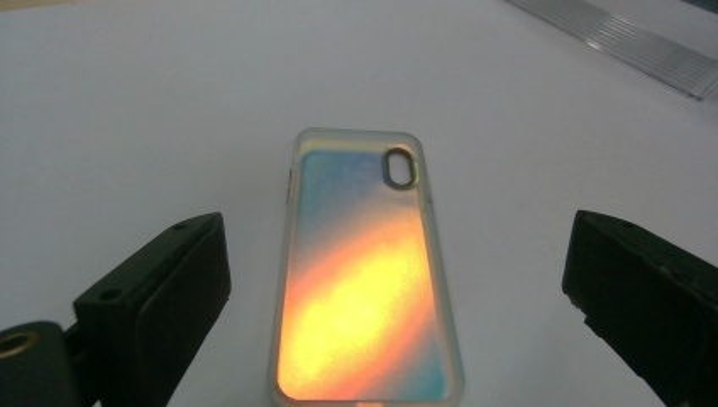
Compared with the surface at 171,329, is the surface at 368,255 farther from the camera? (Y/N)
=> Y.
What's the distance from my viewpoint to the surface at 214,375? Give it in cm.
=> 14.0 cm.
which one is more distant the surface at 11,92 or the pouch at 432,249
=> I can't spot any pouch.
